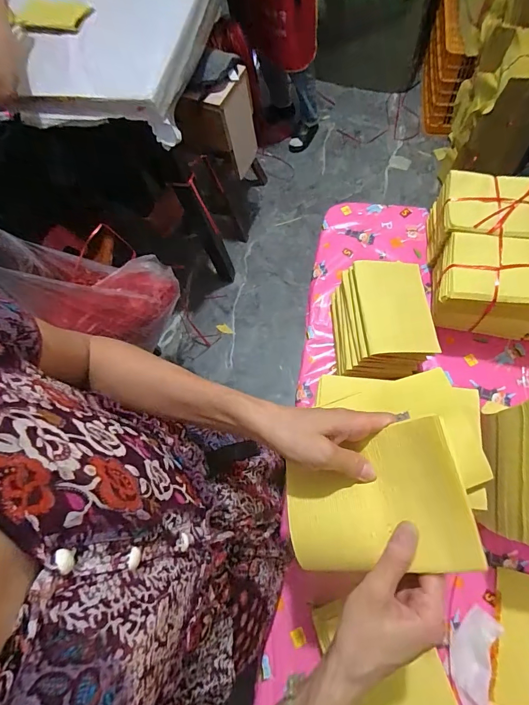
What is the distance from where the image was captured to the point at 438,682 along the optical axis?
42.0 centimetres

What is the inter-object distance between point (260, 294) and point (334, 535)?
4.319ft

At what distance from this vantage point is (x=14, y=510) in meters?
0.211

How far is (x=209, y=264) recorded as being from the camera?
5.472 ft

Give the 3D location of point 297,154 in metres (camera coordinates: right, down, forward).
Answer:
(0.193, -0.995, 1.789)

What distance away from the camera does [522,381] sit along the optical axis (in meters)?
0.589

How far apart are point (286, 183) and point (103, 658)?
1791mm

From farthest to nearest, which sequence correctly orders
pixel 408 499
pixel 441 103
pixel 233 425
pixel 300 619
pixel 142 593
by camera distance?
1. pixel 441 103
2. pixel 300 619
3. pixel 233 425
4. pixel 408 499
5. pixel 142 593

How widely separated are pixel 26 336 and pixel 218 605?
0.284m

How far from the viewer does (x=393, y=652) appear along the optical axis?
0.268 m

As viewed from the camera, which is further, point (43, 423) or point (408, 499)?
point (408, 499)

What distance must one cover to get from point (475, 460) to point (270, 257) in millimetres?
1341

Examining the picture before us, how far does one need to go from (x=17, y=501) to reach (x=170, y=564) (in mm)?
128

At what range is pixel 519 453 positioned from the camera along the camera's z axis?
419 millimetres

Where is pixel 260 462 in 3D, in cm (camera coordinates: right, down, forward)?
(0.5, 15.1, 53.8)

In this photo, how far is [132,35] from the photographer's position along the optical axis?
120.9cm

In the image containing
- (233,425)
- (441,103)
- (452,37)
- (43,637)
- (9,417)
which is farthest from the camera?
(441,103)

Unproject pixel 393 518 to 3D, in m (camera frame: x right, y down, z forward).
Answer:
(0.115, 0.140, 0.311)

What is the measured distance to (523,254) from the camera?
51.5 centimetres

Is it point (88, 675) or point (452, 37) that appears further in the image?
point (452, 37)

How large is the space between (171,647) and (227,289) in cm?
140.2

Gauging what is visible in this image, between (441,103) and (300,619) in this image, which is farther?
(441,103)

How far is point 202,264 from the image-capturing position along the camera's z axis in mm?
1673
